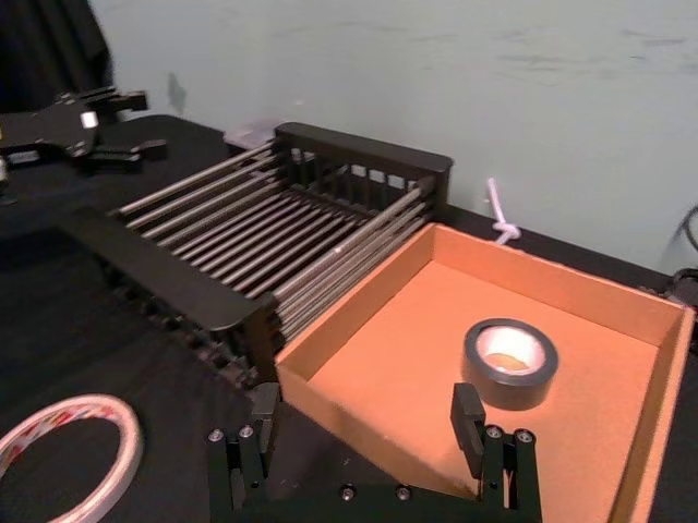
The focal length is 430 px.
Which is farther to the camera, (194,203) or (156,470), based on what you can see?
(194,203)

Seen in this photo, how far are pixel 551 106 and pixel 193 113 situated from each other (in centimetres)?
66.3

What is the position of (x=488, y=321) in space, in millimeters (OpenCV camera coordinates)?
(96, 38, 303)

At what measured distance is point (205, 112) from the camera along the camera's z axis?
78.6 cm

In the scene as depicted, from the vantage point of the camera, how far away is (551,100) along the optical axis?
38.1cm

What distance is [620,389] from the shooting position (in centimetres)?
28.6

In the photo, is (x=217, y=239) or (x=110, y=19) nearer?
(x=217, y=239)

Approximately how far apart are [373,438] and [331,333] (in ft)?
0.29

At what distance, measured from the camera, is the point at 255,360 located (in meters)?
0.26

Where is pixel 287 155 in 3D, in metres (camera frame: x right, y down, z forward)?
(-0.074, -0.129, 0.492)

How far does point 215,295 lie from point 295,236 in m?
0.19

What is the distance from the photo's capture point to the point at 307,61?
556 mm

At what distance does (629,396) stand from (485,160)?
266 mm

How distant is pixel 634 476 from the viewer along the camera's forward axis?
21.6cm

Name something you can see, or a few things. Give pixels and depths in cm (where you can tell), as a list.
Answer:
- silver tape (510, 362)
- white tape (68, 457): 26.7 cm

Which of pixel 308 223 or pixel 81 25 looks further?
pixel 81 25

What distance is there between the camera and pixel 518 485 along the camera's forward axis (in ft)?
0.46

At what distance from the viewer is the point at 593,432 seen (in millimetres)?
263
